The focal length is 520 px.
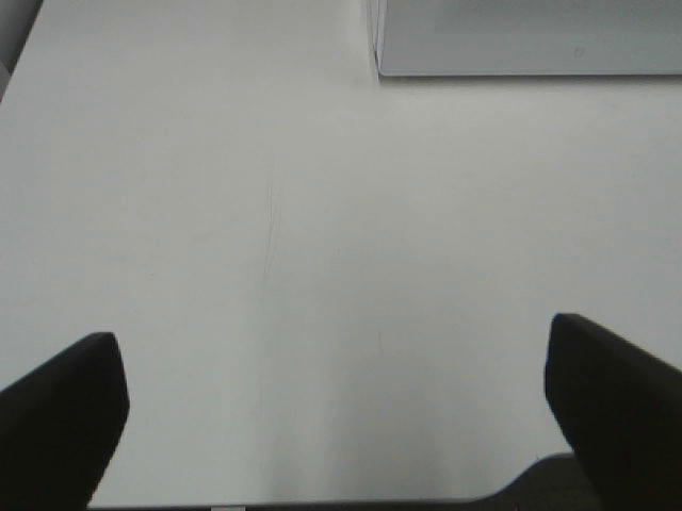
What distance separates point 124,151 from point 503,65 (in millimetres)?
341

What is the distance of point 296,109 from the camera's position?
0.48 m

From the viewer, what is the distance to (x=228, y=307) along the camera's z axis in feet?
1.23

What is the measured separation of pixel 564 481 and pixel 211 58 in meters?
0.45

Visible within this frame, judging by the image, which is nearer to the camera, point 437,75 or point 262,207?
point 262,207

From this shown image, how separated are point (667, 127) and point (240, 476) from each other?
1.441ft

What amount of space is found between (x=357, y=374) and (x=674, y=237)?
0.26 metres

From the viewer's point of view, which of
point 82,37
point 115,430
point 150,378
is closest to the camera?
point 115,430

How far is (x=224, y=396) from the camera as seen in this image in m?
0.34

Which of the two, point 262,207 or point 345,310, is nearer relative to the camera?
point 345,310

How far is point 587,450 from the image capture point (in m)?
0.11

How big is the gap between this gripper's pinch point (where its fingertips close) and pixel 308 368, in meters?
0.24

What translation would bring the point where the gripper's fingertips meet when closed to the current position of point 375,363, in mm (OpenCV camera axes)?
(25, 56, 232)

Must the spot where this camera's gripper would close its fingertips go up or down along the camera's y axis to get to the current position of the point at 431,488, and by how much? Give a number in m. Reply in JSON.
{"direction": "down", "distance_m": 0.119}

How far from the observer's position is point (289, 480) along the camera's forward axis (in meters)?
0.32

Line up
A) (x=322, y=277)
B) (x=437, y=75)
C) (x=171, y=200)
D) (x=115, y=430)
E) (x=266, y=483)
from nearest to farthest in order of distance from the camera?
(x=115, y=430)
(x=266, y=483)
(x=322, y=277)
(x=171, y=200)
(x=437, y=75)

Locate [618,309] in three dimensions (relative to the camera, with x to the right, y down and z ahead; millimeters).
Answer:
(196, 54, 372)

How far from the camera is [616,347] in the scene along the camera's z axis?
100 mm

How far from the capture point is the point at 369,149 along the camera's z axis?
45.3 cm

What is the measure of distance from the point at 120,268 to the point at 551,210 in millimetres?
333

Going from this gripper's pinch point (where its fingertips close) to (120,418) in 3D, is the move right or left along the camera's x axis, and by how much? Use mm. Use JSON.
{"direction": "left", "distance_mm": 48}

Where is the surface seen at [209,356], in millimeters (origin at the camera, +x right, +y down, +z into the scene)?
(-88, 84, 357)

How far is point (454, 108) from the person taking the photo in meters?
0.47

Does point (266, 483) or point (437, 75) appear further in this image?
point (437, 75)

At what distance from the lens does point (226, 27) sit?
536 millimetres

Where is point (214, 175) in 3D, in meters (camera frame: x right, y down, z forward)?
(-0.104, -0.048, 0.439)

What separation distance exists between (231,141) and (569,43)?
11.93 inches
